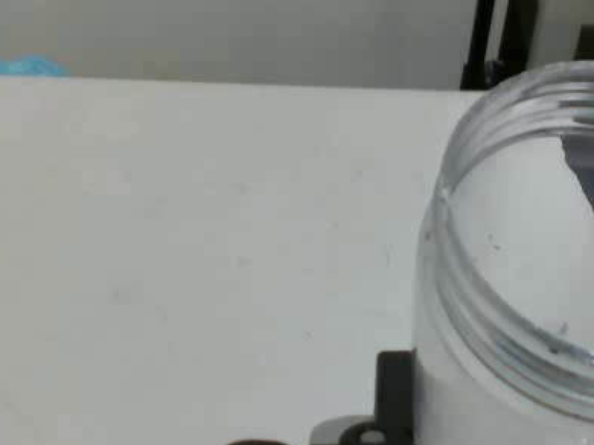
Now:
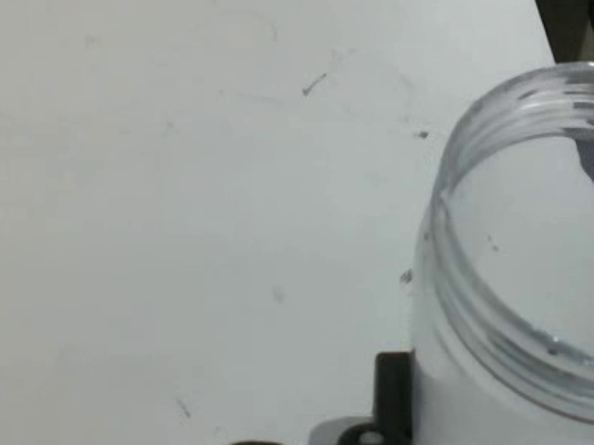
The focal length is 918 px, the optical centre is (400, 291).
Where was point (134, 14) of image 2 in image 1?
[276, 240]
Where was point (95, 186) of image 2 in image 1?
[254, 389]
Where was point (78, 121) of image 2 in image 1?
[237, 332]
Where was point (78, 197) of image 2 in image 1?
[241, 398]
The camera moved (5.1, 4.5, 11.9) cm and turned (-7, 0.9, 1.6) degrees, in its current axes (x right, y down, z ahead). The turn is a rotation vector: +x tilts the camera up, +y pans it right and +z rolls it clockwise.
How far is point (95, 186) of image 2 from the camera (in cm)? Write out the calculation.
Match in image 1: (254, 389)
Lens distortion: small
Corrected for the turn = (254, 389) rotated by (7, -0.9, -1.6) degrees = (241, 281)
Shift in x = 241 - 95 = 146 px
Pixels from centre = 241 - 400 = -159 px
Depth = (focal length * move right - pixels from centre * move ahead) / shift = (918 * 5.1 - (-159) * 11.9) / 146 = (4681.8 - (-1892.1)) / 146 = 6573.9 / 146 = 45.0 cm
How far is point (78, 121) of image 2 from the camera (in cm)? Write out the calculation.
Match in image 1: (237, 332)
Lens distortion: small
Corrected for the turn = (237, 332) rotated by (7, -0.9, -1.6) degrees = (221, 224)
Shift in x = 221 - 78 = 143 px
Pixels from centre = 221 - 400 = -179 px
Depth = (focal length * move right - pixels from centre * move ahead) / shift = (918 * 5.1 - (-179) * 11.9) / 143 = (4681.8 - (-2130.1)) / 143 = 6811.9 / 143 = 47.6 cm
